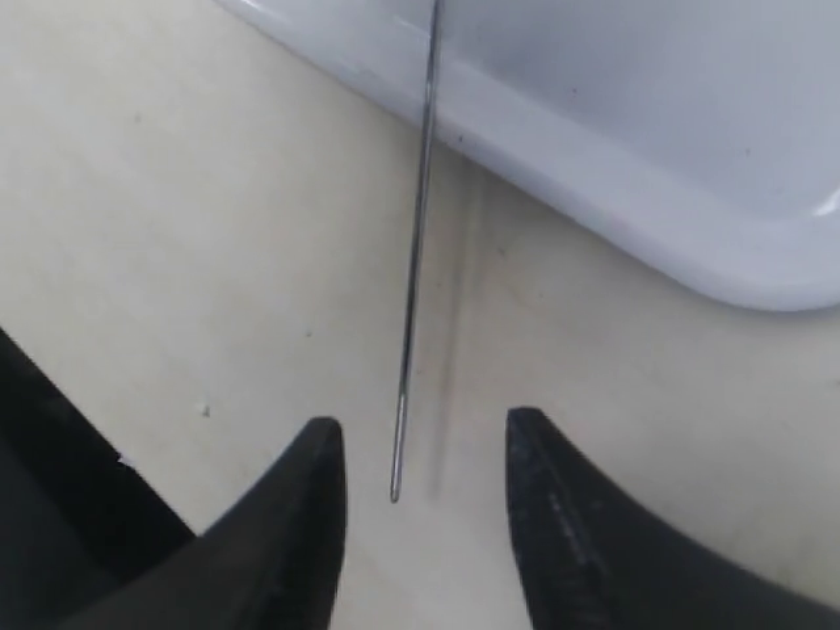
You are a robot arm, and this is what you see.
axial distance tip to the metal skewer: 59 mm
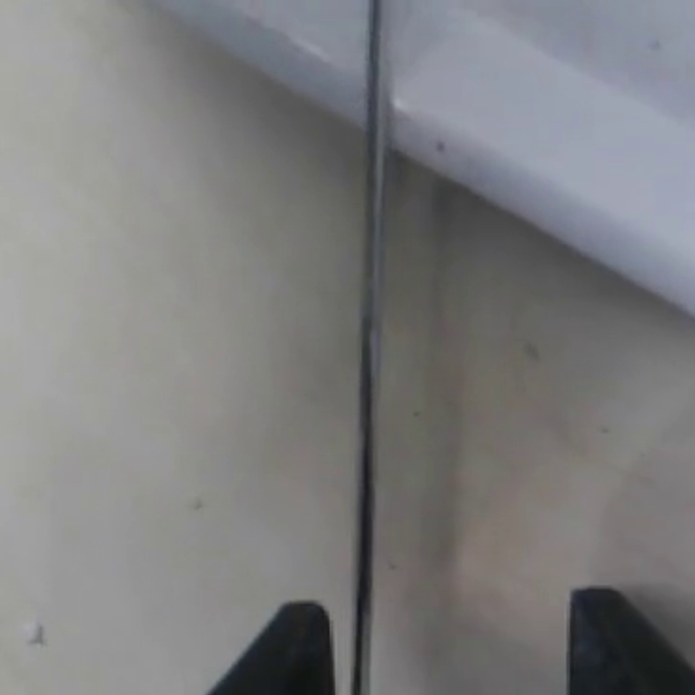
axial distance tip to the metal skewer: 24 mm
